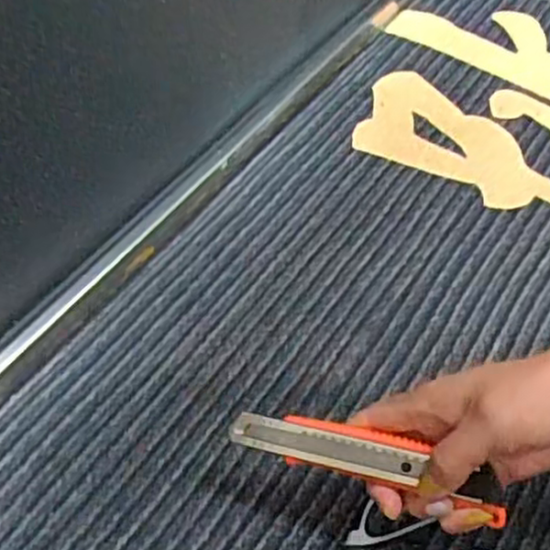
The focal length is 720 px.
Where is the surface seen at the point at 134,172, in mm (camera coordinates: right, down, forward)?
(-105, -76, 537)

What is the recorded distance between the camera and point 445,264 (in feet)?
1.889

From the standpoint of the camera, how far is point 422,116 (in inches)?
26.79

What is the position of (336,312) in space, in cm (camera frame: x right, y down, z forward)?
(4.7, 2.8, 54.0)

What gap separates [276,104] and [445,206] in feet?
0.571

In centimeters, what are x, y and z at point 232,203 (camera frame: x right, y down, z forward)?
(-3.5, -5.8, 59.4)

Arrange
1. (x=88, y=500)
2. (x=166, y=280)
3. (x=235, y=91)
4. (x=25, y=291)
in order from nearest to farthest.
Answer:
(x=88, y=500), (x=25, y=291), (x=166, y=280), (x=235, y=91)

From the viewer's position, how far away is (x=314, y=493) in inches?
17.77

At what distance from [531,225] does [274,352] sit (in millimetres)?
256

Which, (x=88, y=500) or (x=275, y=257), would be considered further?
(x=275, y=257)

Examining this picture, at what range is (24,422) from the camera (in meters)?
0.467

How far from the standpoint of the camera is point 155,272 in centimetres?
54.9

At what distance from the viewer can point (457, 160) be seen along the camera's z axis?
648 mm

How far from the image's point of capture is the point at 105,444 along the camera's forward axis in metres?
0.463

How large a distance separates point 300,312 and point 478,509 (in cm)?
21.4

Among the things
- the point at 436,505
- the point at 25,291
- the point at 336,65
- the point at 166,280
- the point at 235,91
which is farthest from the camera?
the point at 336,65

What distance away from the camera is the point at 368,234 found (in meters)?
0.589

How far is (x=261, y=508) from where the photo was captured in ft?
1.451

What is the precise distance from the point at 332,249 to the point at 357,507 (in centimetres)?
20.7

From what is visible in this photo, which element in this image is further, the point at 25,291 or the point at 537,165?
the point at 537,165

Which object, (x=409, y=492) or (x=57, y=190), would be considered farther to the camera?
(x=57, y=190)

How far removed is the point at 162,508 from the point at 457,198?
0.360m

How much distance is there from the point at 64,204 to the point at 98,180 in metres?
0.031
